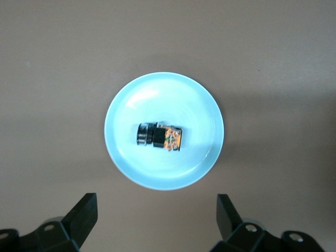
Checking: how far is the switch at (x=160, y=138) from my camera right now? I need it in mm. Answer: 305 millimeters
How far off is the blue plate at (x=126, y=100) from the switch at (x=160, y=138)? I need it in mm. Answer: 79 millimeters
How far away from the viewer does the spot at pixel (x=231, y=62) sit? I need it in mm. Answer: 310 millimeters
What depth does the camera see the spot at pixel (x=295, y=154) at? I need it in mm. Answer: 327 millimeters
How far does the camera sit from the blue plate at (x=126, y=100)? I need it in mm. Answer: 317 millimeters
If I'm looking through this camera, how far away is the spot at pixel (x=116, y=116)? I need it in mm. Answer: 322 millimeters
